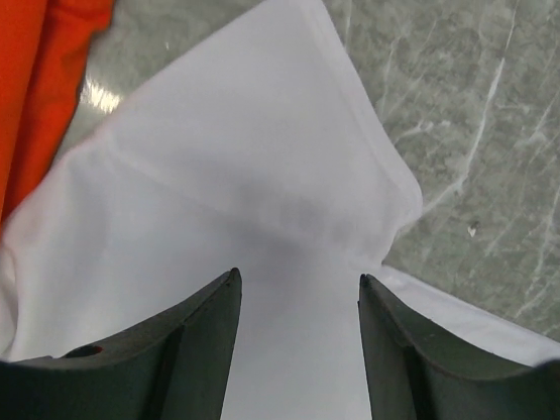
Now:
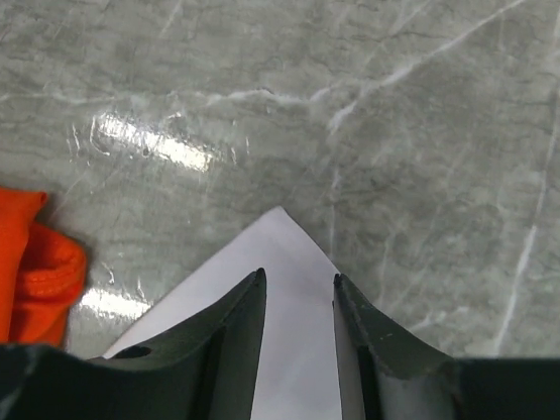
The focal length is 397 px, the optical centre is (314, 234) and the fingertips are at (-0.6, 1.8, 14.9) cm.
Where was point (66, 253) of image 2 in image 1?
out of view
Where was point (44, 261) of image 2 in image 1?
out of view
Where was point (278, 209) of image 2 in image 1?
out of view
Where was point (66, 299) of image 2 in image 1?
[95, 21]
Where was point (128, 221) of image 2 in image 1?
out of view
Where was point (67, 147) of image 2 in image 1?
out of view
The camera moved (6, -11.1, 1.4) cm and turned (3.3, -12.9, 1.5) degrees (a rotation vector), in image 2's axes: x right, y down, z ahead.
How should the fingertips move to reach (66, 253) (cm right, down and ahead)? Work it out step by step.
Same point in image 1: out of view, so can't triangulate
Depth ≈ 18.3 cm
Right of the camera ≈ -11.6 cm
Down from the camera ≈ 0.9 cm
From the fingertips = (right, down, depth) − fingertips = (-11.6, 0.9, 18.3) − (-0.6, 1.8, 14.9) = (-11.0, -0.9, 3.4) cm
Would closing now pinch that exact spot? no
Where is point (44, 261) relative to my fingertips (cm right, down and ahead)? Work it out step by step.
Same point in image 1: out of view, so can't triangulate
Depth ≈ 17.9 cm
Right of the camera = (x − centre x) × depth / focal length = (44 − 314) × 17.9 / 397 = -12.2 cm
Down from the camera = (y − centre y) × depth / focal length = (261 − 234) × 17.9 / 397 = 1.2 cm
From the fingertips = (right, down, depth) − fingertips = (-12.2, 1.2, 17.9) − (-0.6, 1.8, 14.9) = (-11.6, -0.6, 3.0) cm
Would closing now pinch that exact spot? no
